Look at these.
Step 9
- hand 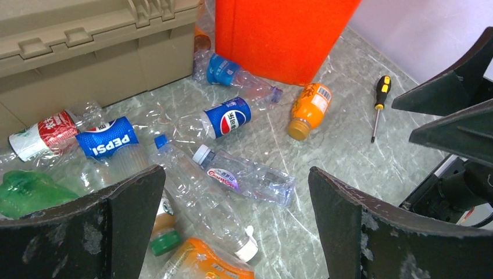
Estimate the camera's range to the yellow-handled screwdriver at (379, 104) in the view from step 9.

About 57.3 centimetres.

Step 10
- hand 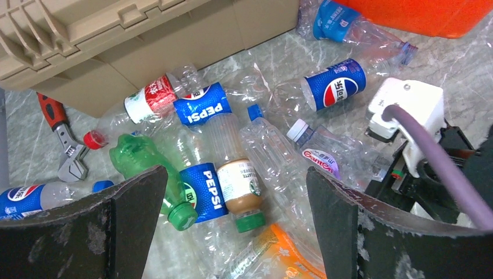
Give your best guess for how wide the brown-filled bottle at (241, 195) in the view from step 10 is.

About 5.1 centimetres.

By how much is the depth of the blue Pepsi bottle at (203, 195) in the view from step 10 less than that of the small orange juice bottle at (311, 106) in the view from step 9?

14.6 centimetres.

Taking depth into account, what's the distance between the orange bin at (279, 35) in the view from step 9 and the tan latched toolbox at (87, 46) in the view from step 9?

About 31.8 centimetres.

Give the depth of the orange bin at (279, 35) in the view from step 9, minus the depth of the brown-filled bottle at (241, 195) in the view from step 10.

14.1 centimetres.

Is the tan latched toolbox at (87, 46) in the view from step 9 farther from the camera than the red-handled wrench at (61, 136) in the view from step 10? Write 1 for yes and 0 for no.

0

